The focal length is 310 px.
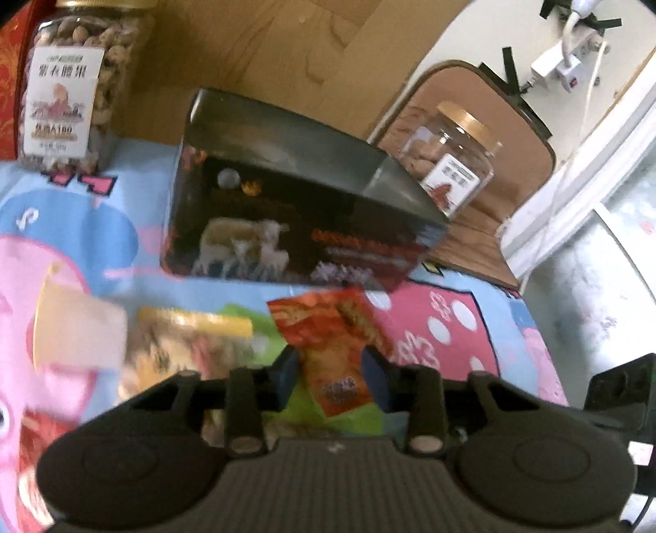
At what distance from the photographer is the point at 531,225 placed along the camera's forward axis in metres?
0.515

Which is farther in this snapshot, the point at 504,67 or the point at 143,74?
the point at 504,67

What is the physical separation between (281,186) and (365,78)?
0.791 feet

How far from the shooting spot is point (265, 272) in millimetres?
187

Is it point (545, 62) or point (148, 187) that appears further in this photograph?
point (545, 62)

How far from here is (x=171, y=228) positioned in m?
0.140

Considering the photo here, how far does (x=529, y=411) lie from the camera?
0.217 ft

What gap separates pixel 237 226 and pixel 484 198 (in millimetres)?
454

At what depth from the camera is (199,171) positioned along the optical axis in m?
0.120

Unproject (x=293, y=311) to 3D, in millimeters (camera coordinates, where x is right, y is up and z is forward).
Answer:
(-26, -18, 186)

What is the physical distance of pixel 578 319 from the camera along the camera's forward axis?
42.7 centimetres

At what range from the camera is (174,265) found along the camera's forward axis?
156 mm

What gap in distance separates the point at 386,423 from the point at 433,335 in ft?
0.375

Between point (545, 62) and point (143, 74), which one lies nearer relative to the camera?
point (143, 74)

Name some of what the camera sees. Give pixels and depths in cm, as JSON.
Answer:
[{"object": "yellow-topped snack bag", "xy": [185, 340], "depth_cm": 12.0}, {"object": "cartoon cloth", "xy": [82, 230], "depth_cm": 13.7}, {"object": "orange-red snack packet", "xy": [332, 349], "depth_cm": 17.5}]

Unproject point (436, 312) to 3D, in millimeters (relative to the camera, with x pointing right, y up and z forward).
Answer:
(96, -29, 282)

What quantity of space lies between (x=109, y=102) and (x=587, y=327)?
0.696 m

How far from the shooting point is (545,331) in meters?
0.484
